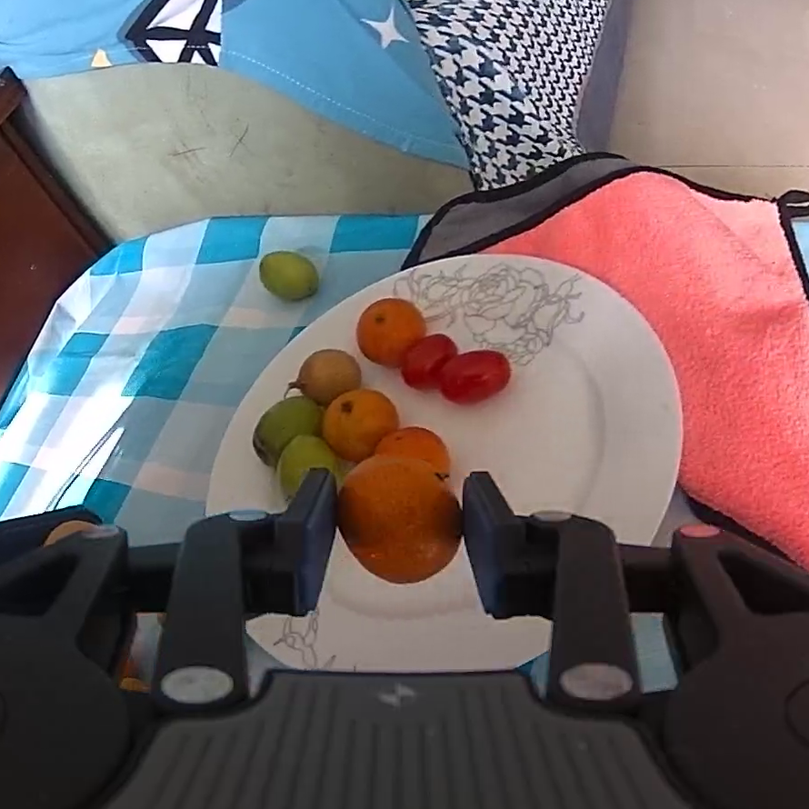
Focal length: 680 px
Prompt: How wide is the orange at pixel (392, 324), for grasping purposes?
Options: 3 cm | 15 cm | 7 cm
Response: 3 cm

Prompt: Work out how far the orange at pixel (392, 324) is from the camera's viewpoint.
Options: 30 cm | 86 cm | 60 cm | 43 cm
Response: 30 cm

Prompt: The green fruit at pixel (285, 275) and the white plate at pixel (584, 431): which one is nearer to the camera?
Options: the white plate | the green fruit
Response: the white plate

Prompt: Estimate depth: the pink towel at pixel (775, 452).
Options: 12 cm | 20 cm
Response: 20 cm

